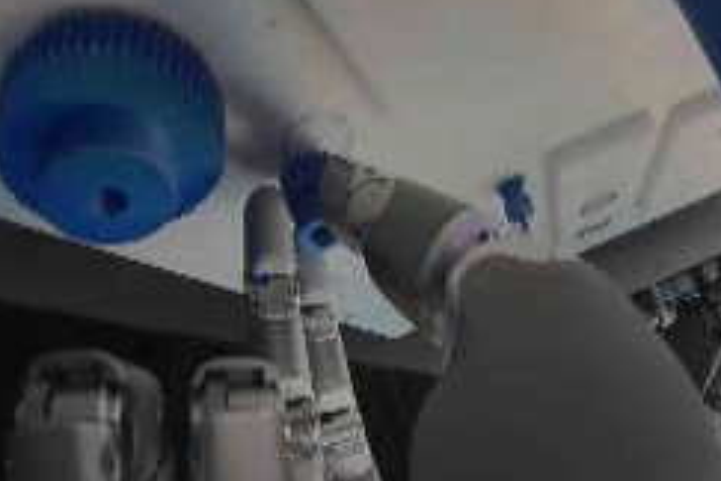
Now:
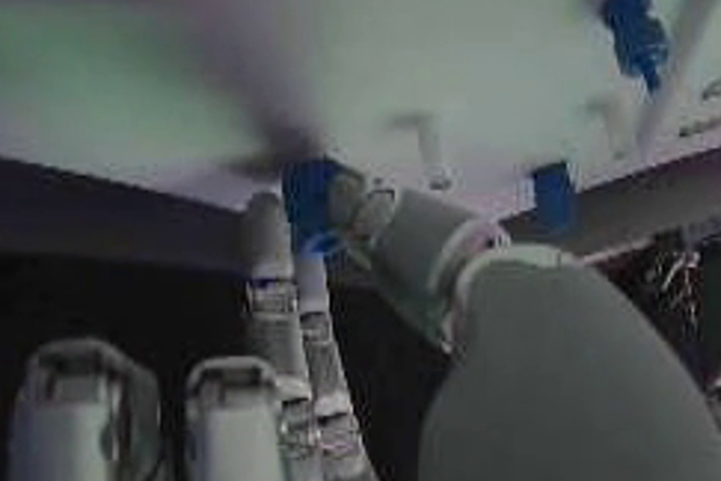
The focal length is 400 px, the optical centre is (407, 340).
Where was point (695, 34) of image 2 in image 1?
[558, 186]
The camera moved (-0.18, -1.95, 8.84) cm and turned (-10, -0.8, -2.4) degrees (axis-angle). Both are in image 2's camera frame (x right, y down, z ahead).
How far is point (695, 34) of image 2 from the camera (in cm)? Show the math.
Match in image 1: (558, 186)
Lens distortion: too large to triangulate
Depth by eye ~ 8.6 cm
